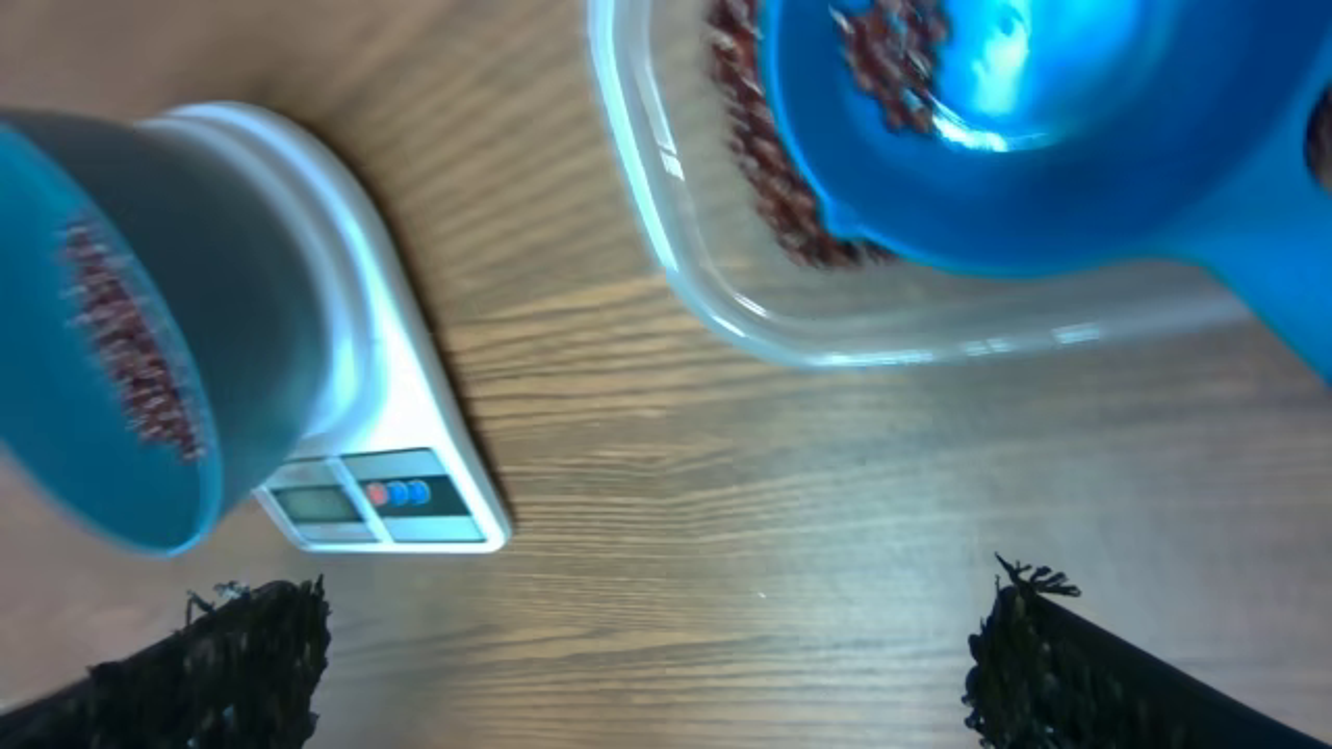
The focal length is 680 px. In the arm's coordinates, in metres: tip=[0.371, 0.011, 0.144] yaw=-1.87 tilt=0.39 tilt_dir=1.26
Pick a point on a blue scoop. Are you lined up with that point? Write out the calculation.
Blue scoop: at (1112, 155)
Going straight down, the gripper lands at: (836, 304)
Offset right in the image ≈ 0.058 m
Offset up in the image ≈ 0.056 m
Image right, in the arm's axes = (cos(yaw), sin(yaw)) = (cos(-1.87), sin(-1.87)) = (-0.295, -0.956)
Image up, in the arm's axes = (-sin(yaw), cos(yaw)) = (0.956, -0.295)
Move = offset right × image right + offset up × image up = 0.058 × (-0.295, -0.956) + 0.056 × (0.956, -0.295) = (0.036, -0.072) m
Target = tip + move = (0.371, 0.011) + (0.036, -0.072) = (0.407, -0.061) m
Distance to move = √(0.036² + (-0.072)²) = 0.080 m
Lined up (within 0.02 m)? 0.080 ≥ 0.02, so no
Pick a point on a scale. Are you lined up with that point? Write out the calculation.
Scale: at (381, 487)
Going straight down, the gripper lands at: (836, 304)
Offset right in the image ≈ -0.199 m
Offset up in the image ≈ -0.114 m
Image right, in the arm's axes = (cos(yaw), sin(yaw)) = (cos(-1.87), sin(-1.87)) = (-0.295, -0.956)
Image up, in the arm's axes = (-sin(yaw), cos(yaw)) = (0.956, -0.295)
Move = offset right × image right + offset up × image up = -0.199 × (-0.295, -0.956) + (-0.114) × (0.956, -0.295) = (-0.050, 0.224) m
Target = tip + move = (0.371, 0.011) + (-0.050, 0.224) = (0.321, 0.235) m
Distance to move = √((-0.050)² + 0.224²) = 0.230 m
Lined up (within 0.02 m)? 0.230 ≥ 0.02, so no
